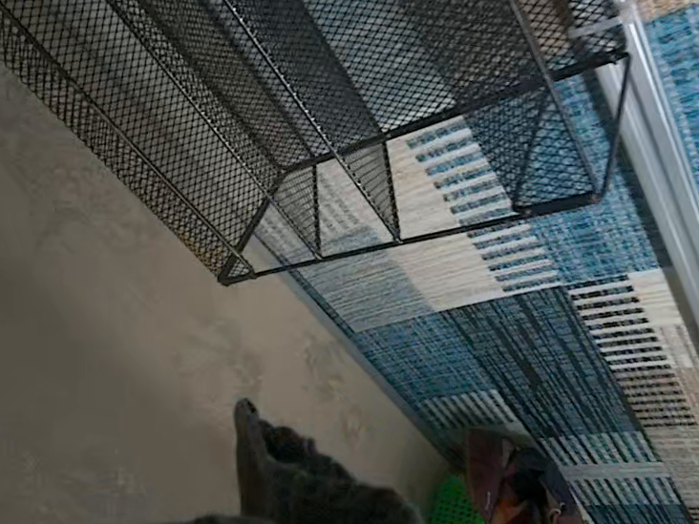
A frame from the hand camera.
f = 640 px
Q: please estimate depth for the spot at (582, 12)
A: 36.8 cm
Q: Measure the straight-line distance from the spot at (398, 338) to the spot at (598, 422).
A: 25.6 cm
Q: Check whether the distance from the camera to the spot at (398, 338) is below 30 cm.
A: nope
